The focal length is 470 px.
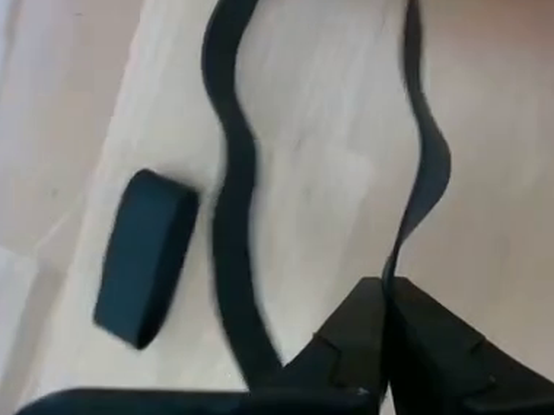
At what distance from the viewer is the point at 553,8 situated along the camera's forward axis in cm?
12.9

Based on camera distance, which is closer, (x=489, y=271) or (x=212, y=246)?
(x=489, y=271)

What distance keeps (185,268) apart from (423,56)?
0.10 m

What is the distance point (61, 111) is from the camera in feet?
0.58

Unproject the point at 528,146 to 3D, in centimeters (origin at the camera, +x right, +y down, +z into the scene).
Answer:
(7.5, -1.8, 13.4)

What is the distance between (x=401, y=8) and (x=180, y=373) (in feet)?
0.47

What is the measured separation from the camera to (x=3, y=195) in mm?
187

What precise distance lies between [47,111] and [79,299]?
0.226 feet

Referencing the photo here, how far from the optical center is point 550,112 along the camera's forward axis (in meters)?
0.13

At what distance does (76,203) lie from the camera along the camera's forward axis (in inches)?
7.02

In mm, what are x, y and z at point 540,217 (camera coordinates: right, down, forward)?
(80, 3, 134)

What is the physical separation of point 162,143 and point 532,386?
0.14 metres

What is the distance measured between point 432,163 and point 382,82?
30 millimetres

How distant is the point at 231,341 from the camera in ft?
0.55

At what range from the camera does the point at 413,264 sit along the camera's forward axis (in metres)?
0.15

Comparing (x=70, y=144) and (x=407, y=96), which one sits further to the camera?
(x=70, y=144)

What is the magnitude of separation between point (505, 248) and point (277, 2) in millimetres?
105

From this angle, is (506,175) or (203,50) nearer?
(506,175)

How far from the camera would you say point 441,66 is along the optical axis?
139 mm

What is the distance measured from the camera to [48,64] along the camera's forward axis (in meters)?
0.18

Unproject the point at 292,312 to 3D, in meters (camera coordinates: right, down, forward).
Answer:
(0.006, 0.036, 0.159)
